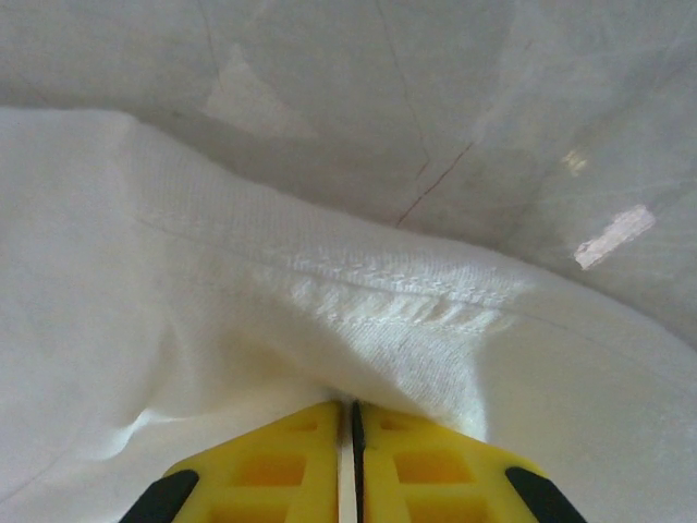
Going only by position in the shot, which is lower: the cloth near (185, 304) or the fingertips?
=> In the shot, the fingertips appear lower than the cloth near (185, 304).
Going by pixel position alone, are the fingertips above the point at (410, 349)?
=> No.
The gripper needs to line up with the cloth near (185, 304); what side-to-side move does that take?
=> Just about 2.9 cm left.
